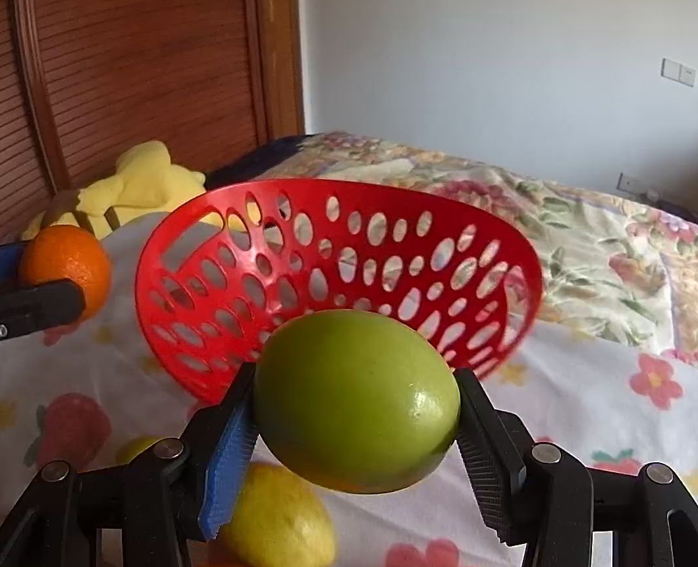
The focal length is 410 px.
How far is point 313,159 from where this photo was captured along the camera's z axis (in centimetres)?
118.5

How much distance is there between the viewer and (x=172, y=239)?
25.4cm

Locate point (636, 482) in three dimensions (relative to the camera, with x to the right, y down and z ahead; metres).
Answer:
(0.060, 0.043, 0.062)

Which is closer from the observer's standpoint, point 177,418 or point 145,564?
point 145,564

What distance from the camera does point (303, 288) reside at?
337 mm

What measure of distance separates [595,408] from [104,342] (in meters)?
0.401

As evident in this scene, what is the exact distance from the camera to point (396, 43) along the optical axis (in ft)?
5.755

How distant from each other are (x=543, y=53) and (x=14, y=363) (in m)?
1.988

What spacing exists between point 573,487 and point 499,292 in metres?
0.195

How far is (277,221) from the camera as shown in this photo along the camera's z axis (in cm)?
32.5

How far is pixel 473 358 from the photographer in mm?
229

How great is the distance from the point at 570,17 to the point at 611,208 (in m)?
0.996

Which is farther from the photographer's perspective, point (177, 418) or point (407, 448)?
point (177, 418)

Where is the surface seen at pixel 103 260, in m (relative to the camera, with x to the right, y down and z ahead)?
(-0.105, -0.009, 0.151)

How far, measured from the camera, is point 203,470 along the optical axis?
2.84 inches

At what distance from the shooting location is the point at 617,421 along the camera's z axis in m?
0.234

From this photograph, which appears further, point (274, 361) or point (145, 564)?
point (274, 361)

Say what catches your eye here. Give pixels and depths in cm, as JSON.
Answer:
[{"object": "green fruit", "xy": [357, 401], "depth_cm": 8.5}, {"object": "pear", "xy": [278, 528], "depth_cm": 15.5}]
